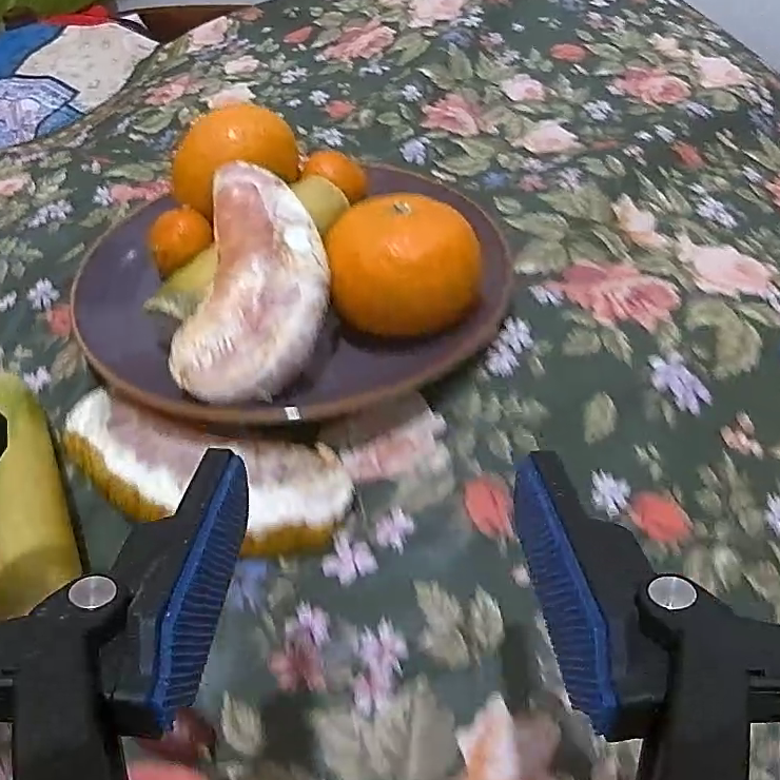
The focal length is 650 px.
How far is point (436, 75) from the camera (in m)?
0.465
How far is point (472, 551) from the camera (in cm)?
18.8
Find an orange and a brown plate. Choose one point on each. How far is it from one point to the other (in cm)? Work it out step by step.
Orange: pixel (404, 255), depth ≈ 23.3 cm
Brown plate: pixel (351, 369), depth ≈ 24.1 cm
Gap across the image ≈ 4.6 cm
Depth gap = 24.1 - 23.3 = 0.8 cm
Distance = sqrt(gap across the image^2 + depth gap^2) = sqrt(4.6^2 + 0.8^2) = 4.7 cm
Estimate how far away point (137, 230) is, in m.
0.308
